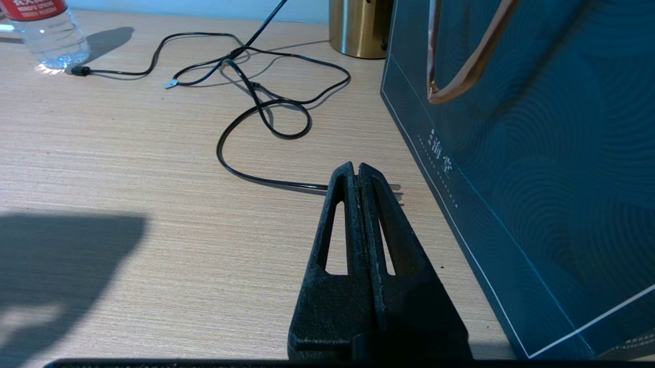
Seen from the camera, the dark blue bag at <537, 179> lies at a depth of 175 mm.
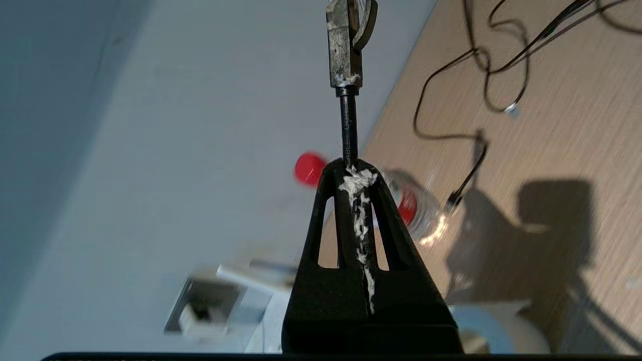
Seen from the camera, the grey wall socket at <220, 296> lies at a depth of 510 mm.
